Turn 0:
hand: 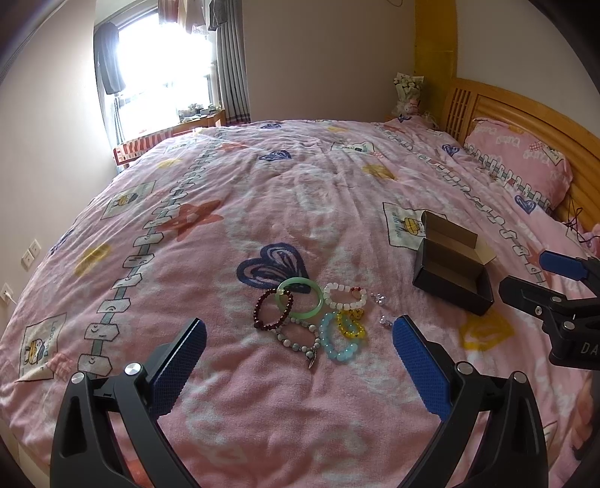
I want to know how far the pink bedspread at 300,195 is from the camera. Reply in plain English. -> Depth: 56.8 cm.
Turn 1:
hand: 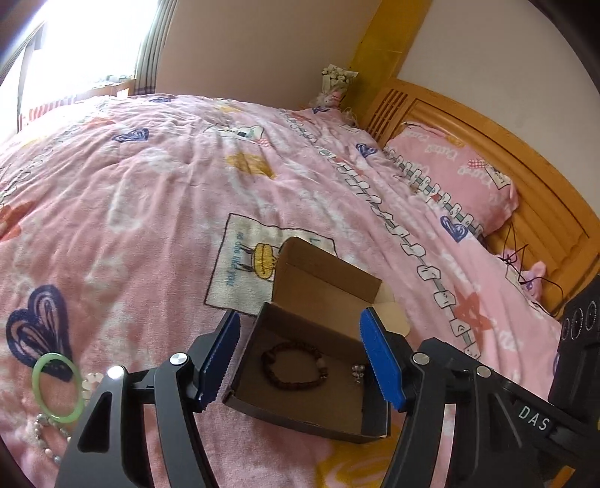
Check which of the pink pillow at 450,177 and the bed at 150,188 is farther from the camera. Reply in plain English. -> The pink pillow, it's more distant.
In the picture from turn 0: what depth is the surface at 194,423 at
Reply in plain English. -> 20.1 cm.
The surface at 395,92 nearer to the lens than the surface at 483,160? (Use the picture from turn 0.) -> Nope
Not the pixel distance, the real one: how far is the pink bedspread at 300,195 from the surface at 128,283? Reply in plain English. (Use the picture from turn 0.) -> Looks like 44.6 cm.
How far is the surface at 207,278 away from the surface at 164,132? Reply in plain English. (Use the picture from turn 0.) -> Around 203.9 cm.
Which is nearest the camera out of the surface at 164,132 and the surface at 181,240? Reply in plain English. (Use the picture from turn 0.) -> It looks like the surface at 181,240 is nearer.
